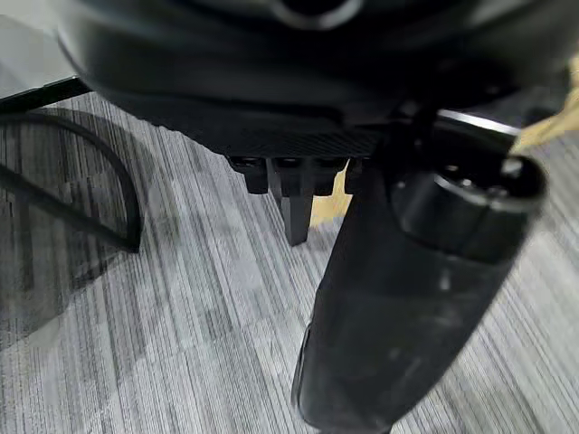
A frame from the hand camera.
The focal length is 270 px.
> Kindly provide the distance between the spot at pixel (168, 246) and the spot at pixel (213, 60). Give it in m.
0.669 m.
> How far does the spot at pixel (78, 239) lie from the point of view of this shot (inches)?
25.4 in.
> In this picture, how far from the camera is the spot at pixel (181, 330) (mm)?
574 mm.
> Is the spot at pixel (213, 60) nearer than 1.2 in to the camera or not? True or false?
False.
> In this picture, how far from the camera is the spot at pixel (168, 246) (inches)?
25.1 in.
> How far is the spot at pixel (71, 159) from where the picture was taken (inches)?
28.5 in.
